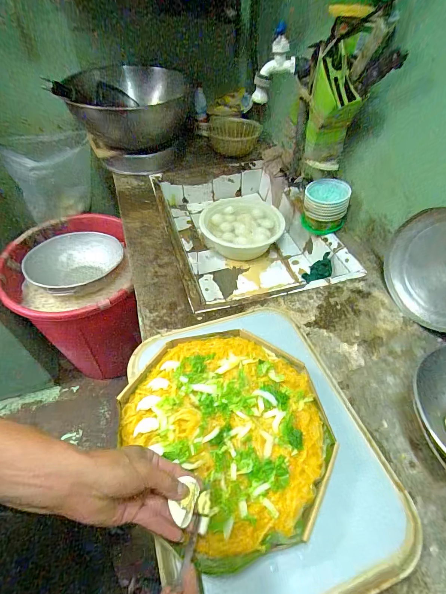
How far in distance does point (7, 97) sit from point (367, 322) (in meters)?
1.32

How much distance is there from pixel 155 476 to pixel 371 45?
0.76 meters

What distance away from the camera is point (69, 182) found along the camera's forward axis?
117.9cm

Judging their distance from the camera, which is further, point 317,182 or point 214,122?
point 214,122

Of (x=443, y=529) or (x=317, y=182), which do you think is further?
(x=317, y=182)

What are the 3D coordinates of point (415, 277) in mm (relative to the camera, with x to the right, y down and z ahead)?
(406, -41, 629)

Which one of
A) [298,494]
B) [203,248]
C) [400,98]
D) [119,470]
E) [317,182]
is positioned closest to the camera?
[119,470]

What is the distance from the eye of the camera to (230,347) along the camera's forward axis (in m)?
0.54

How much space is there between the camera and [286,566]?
371 mm

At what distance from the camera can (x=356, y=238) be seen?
78.6 cm

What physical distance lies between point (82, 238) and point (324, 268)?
3.056 feet

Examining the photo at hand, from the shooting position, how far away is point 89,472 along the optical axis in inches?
11.27

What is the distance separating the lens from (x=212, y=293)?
839mm

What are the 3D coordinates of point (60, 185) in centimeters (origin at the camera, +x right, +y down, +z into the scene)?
(-64.7, -44.5, 118.2)

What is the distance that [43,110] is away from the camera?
3.364ft

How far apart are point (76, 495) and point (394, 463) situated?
44.7cm

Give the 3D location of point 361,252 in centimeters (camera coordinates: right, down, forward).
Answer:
(36.2, -11.6, 78.1)

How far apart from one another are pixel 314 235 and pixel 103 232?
824 millimetres

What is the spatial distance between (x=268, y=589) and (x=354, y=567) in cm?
11.0

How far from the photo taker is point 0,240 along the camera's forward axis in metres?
1.08

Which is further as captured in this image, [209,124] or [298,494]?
[209,124]

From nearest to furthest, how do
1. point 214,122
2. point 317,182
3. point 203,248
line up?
1. point 317,182
2. point 203,248
3. point 214,122

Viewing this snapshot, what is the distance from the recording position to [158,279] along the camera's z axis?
71.5cm
